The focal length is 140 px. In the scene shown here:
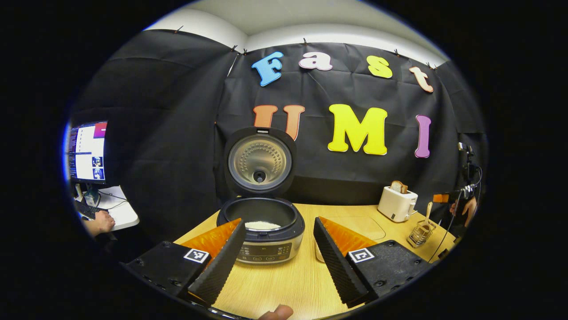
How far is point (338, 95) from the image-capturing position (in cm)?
64.4

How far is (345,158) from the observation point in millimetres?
675

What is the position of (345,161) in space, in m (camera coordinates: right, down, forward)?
(0.319, 0.002, 0.677)

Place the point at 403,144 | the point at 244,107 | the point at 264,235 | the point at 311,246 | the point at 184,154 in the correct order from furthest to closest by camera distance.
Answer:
the point at 244,107 → the point at 184,154 → the point at 403,144 → the point at 311,246 → the point at 264,235

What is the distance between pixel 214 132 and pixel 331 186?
801 millimetres

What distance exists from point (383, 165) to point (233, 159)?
70.9cm

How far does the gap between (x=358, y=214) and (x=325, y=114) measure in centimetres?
60.8

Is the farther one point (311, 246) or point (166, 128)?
point (166, 128)

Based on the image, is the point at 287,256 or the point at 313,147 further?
the point at 313,147

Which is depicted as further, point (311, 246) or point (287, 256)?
point (311, 246)

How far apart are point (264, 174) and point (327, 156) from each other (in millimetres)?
398

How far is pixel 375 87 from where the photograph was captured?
56.0cm

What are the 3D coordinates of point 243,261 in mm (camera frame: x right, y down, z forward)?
(-90, 254, 231)

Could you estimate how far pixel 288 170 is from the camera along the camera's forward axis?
432mm

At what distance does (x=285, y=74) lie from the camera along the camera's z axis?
0.742 metres

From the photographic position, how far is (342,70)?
61.8 centimetres

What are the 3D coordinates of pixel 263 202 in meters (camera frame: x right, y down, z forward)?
(-0.063, 0.144, 0.419)

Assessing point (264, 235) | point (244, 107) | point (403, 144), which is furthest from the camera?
point (244, 107)

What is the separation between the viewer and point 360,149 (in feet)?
2.107

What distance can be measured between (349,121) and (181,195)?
1.084 meters

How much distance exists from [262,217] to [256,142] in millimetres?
258

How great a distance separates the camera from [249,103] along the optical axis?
81.0cm

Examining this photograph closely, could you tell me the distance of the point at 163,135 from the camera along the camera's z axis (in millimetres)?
592
